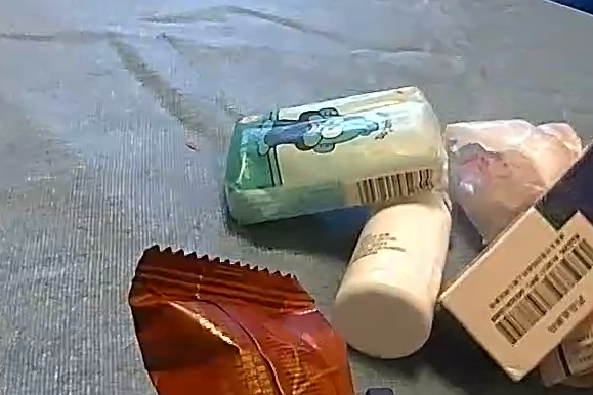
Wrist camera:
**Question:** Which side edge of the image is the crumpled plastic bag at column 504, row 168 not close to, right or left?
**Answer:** left

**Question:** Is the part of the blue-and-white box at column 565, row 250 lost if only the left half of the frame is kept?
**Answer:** yes

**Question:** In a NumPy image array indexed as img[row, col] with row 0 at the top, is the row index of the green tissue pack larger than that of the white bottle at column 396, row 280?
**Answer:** no

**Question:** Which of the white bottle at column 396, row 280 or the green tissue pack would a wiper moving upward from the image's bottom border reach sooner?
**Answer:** the white bottle

